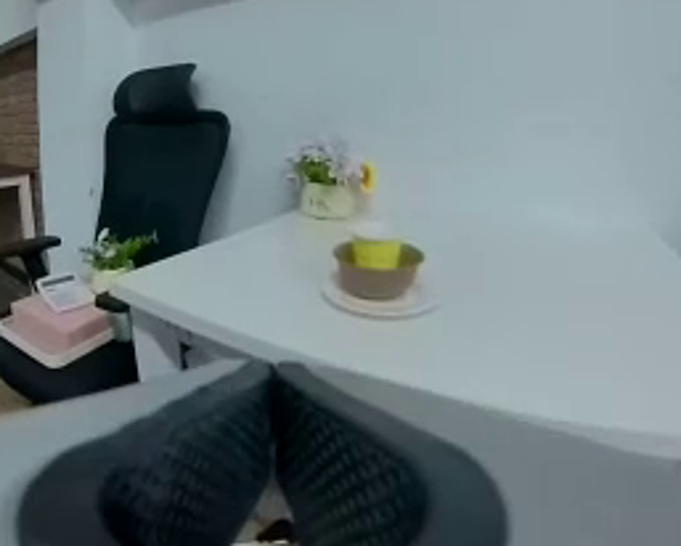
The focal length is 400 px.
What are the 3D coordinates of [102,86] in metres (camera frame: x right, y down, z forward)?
(-0.780, -0.585, 1.059)

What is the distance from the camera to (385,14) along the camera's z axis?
77.4 cm

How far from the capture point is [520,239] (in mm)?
727

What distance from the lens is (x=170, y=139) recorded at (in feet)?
3.367

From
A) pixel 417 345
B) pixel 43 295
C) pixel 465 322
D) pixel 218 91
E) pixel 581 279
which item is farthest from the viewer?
pixel 218 91

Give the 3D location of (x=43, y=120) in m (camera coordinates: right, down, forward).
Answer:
(-1.115, -0.525, 1.173)

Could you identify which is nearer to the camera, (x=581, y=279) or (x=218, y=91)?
(x=581, y=279)

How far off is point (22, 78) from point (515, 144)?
230.8cm

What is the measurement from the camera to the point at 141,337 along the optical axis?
0.574m

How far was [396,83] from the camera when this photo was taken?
82.5 centimetres

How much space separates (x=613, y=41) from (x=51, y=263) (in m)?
1.907

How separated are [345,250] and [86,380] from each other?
65.5cm

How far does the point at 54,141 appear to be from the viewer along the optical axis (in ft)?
3.833

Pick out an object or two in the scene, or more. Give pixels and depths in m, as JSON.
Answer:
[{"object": "white tabletop", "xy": [592, 351], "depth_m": 0.388}, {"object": "pale saucer", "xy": [337, 300], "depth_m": 0.490}, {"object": "small flower pot", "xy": [332, 197], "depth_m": 0.865}, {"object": "brown bowl", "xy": [377, 266], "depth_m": 0.497}]

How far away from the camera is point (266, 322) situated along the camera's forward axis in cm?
45.0

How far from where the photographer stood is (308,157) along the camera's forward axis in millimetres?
832

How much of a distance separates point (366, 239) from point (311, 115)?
0.563m

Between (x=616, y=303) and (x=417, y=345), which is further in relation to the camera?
(x=616, y=303)
